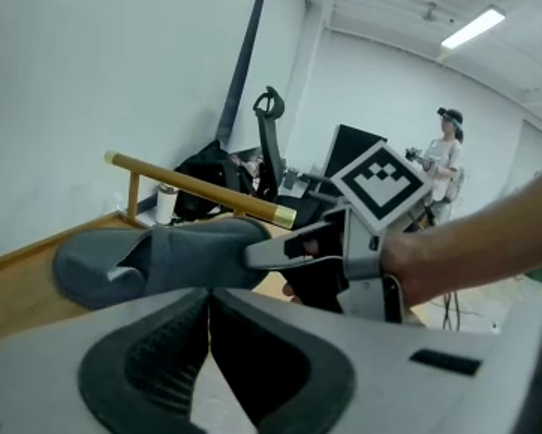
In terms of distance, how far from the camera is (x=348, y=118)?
360.2 cm

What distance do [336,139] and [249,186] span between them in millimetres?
1059

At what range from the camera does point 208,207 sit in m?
1.00

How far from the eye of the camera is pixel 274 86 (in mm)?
2086

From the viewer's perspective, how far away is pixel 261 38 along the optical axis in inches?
50.75

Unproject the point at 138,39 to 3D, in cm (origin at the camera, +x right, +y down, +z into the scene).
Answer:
(-34.6, -50.0, 43.6)

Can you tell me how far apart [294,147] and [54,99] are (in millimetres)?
3656

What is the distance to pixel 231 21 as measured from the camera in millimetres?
894

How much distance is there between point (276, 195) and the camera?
4.003 feet

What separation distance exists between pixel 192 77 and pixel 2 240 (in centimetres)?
89.2

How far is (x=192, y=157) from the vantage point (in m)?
0.95

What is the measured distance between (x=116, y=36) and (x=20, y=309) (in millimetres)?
623

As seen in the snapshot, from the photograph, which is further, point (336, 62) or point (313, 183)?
point (336, 62)

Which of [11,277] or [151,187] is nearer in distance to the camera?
[11,277]

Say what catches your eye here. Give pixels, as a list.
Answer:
- slipper (157, 256)

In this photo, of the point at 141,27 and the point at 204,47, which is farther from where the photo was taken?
the point at 204,47

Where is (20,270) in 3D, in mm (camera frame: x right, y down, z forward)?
(-355, 102, 205)

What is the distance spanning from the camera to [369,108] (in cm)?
351.4
